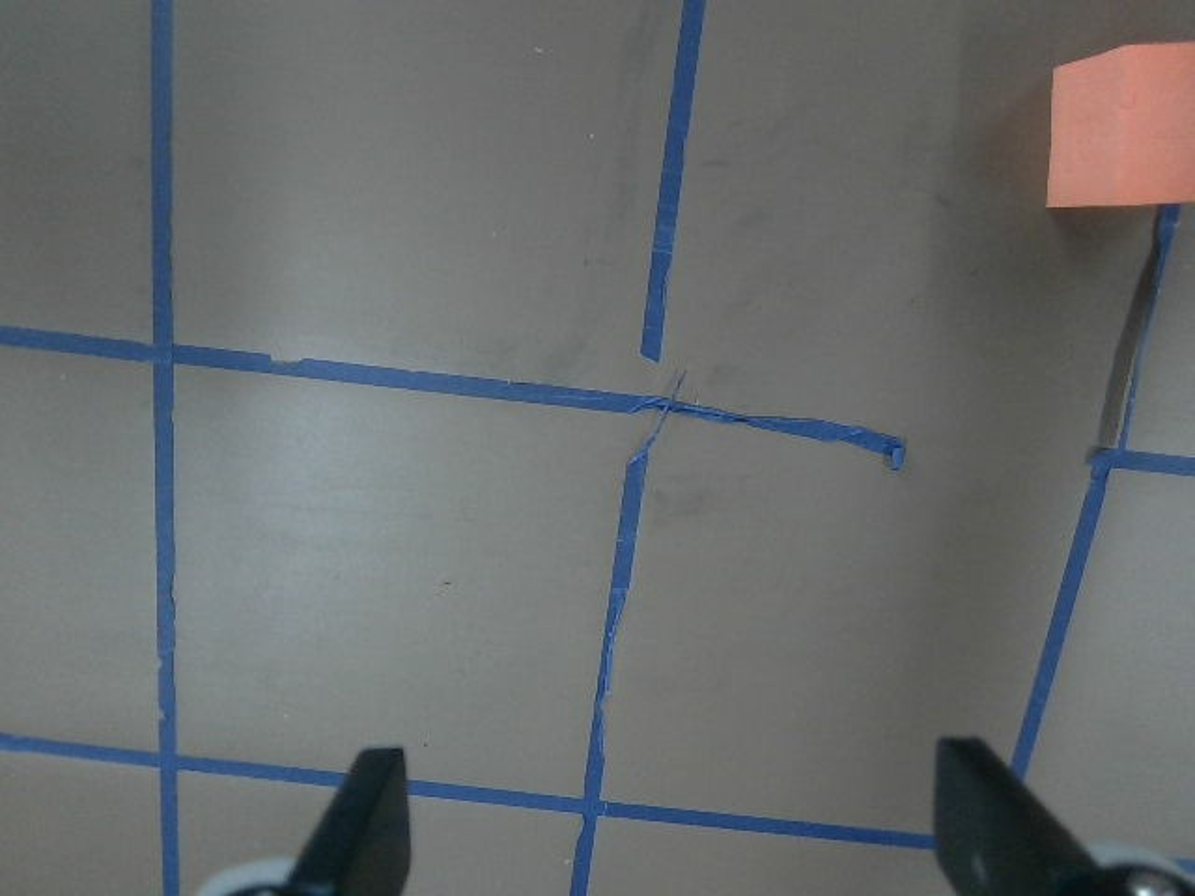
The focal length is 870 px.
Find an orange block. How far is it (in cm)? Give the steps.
Position in the image: (1123, 107)
Edges: (1121, 47), (1121, 204)
Size in the image = 204 - 47 = 157 px
Physical size ~ 6.2 cm
Depth = focal length * physical size / size in the image = 870 * 6.2 / 157 = 34.4 cm
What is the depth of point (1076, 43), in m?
0.40
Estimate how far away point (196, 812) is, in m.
0.51
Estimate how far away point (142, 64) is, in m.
0.40
